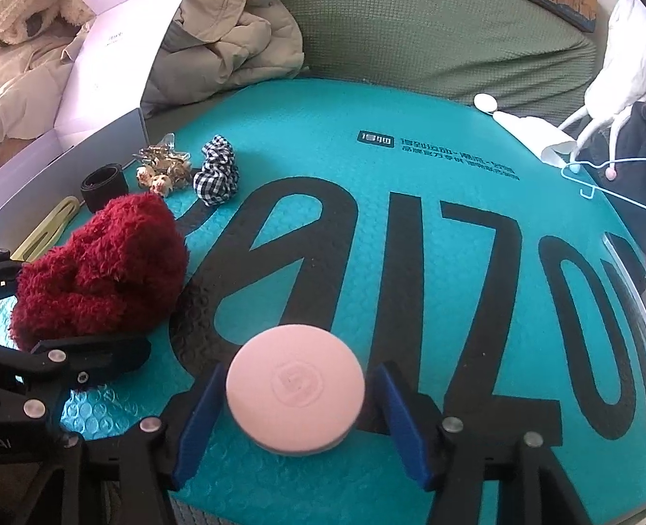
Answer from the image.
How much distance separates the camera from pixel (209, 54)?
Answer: 41.3 centimetres
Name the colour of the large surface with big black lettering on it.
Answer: Teal
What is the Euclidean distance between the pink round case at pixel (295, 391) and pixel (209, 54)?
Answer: 56.2 centimetres
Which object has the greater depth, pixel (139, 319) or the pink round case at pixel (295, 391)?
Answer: Pixel (139, 319)
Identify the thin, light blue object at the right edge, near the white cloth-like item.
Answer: It looks like a clothes hanger.
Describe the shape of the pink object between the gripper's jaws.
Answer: It is round, like a flat disc.
